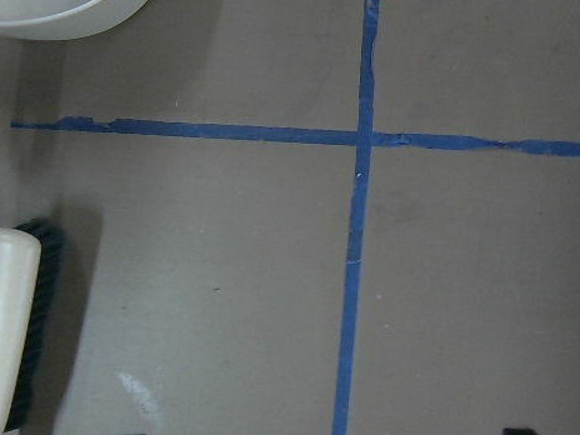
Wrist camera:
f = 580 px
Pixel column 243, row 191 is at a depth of 40 centimetres.
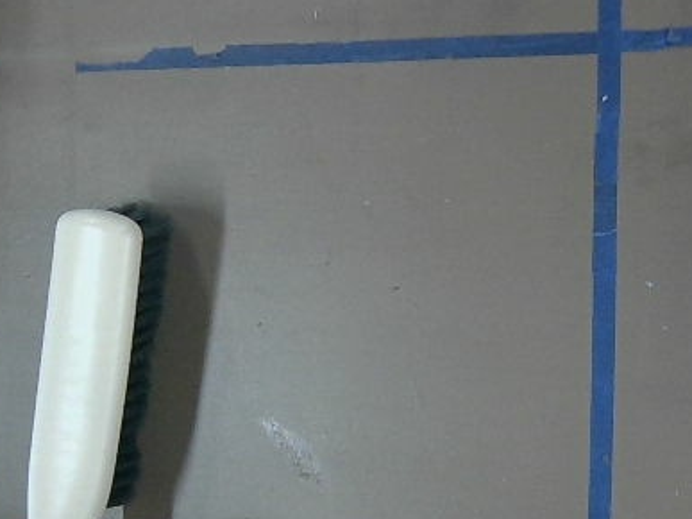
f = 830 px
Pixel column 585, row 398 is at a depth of 37 centimetres.
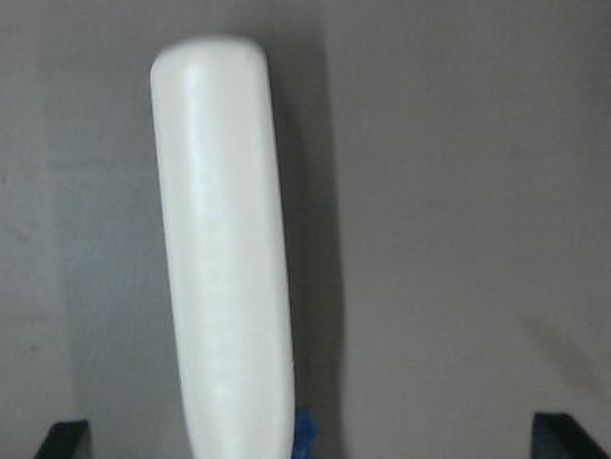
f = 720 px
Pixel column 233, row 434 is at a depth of 25 centimetres.
